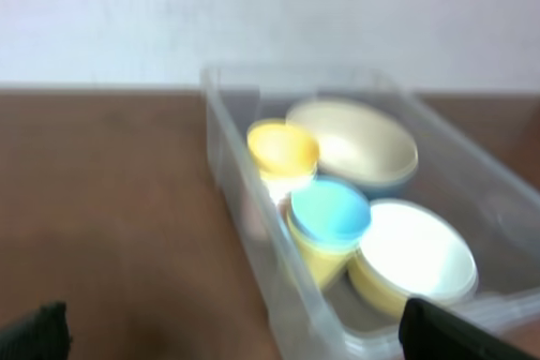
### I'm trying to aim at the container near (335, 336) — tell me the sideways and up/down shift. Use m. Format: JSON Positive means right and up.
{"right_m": 0.065, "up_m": -0.095}

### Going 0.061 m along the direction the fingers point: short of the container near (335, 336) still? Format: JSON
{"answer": true}

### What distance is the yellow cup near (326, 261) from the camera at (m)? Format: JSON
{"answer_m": 0.307}

